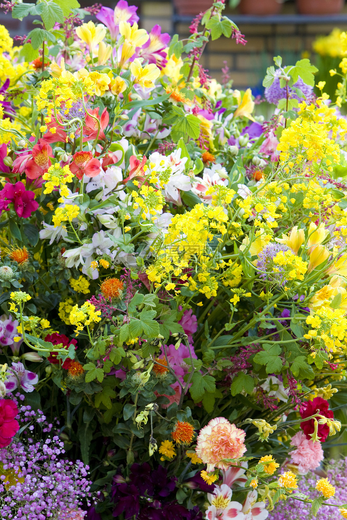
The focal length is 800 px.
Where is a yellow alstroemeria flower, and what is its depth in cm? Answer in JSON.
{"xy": [244, 104], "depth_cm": 139.1}
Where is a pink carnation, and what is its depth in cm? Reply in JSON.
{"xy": [220, 444], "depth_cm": 105.9}
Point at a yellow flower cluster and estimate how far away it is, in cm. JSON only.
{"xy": [307, 143], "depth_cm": 107.9}
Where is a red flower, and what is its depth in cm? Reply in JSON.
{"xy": [311, 412], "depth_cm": 115.8}
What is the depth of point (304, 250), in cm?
105.0
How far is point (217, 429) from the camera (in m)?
1.073
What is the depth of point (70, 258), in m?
1.085
